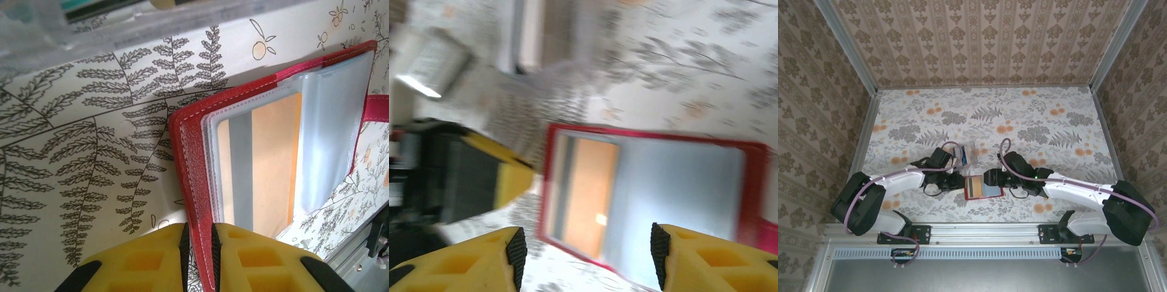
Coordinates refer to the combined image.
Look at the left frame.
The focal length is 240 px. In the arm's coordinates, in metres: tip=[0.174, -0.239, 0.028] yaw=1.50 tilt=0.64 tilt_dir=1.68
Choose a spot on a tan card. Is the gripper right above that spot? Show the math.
Tan card: at (274, 158)
Going straight down, the gripper lands at: (190, 223)
Error right in the picture: about 0.047 m
Error up in the picture: about 0.018 m
Picture right, in the arm's axes = (cos(yaw), sin(yaw)) = (cos(1.50), sin(1.50)) = (0.071, 0.997)
Picture up, in the arm's axes = (-sin(yaw), cos(yaw)) = (-0.997, 0.071)
Move = error right * picture right + error up * picture up = 0.047 * (0.071, 0.997) + 0.018 * (-0.997, 0.071) = (-0.015, 0.048) m
Target = tip + move = (0.174, -0.239) + (-0.015, 0.048) = (0.159, -0.191) m
Length of the move = sqrt((-0.015)^2 + 0.048^2) = 0.050 m
Lined up (within 0.02 m)? 0.050 >= 0.02, so no
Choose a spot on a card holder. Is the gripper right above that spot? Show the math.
Card holder: at (189, 152)
Going straight down, the gripper lands at: (190, 223)
Error right in the picture: about 0.000 m
Error up in the picture: about 0.032 m
Picture right, in the arm's axes = (cos(yaw), sin(yaw)) = (cos(1.50), sin(1.50)) = (0.071, 0.997)
Picture up, in the arm's axes = (-sin(yaw), cos(yaw)) = (-0.997, 0.071)
Move = error right * picture right + error up * picture up = 0.000 * (0.071, 0.997) + 0.032 * (-0.997, 0.071) = (-0.032, 0.002) m
Target = tip + move = (0.174, -0.239) + (-0.032, 0.002) = (0.142, -0.237) m
Length of the move = sqrt((-0.032)^2 + 0.002^2) = 0.032 m
Lined up (within 0.02 m)? 0.032 >= 0.02, so no
